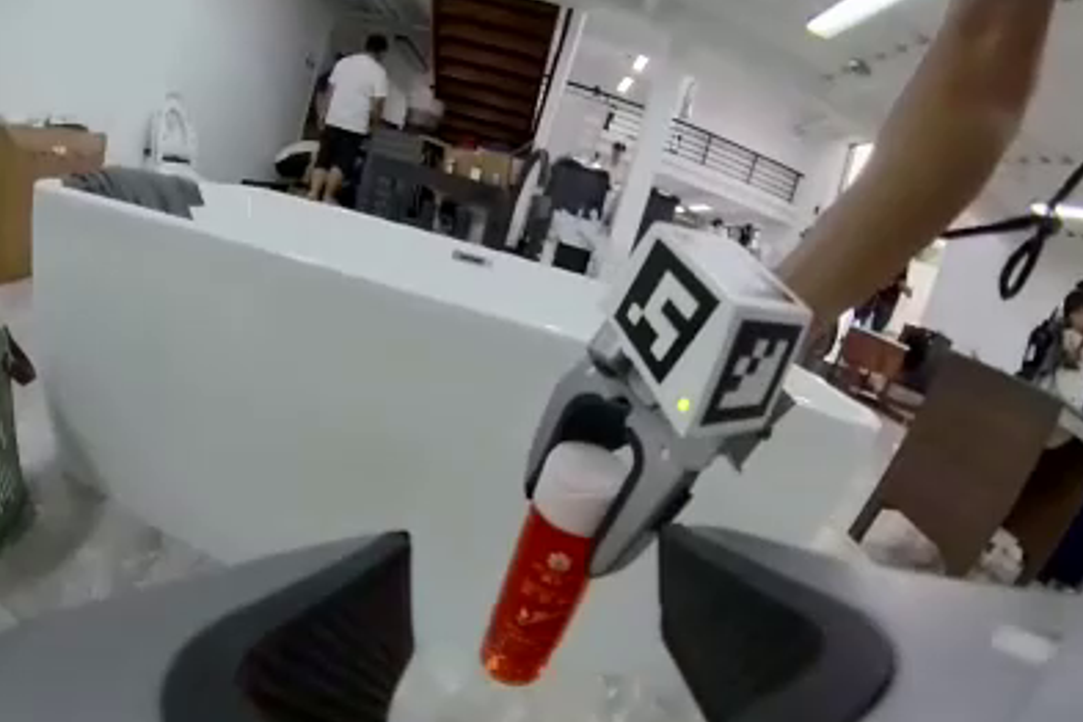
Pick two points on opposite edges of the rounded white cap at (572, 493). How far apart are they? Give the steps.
Physical size: about 5.7 cm
Opposite edges: (556, 527), (596, 448)
Size in the image = sqrt((596 - 556)^2 + (527 - 448)^2) = 89 px
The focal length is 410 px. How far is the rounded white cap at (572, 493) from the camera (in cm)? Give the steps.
Depth = focal length * physical size / size in the image = 410 * 5.7 / 89 = 26.3 cm
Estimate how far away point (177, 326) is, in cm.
45.6
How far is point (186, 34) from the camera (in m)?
2.080
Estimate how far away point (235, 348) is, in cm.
46.1
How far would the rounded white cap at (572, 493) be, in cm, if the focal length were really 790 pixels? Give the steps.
Depth = focal length * physical size / size in the image = 790 * 5.7 / 89 = 50.6 cm
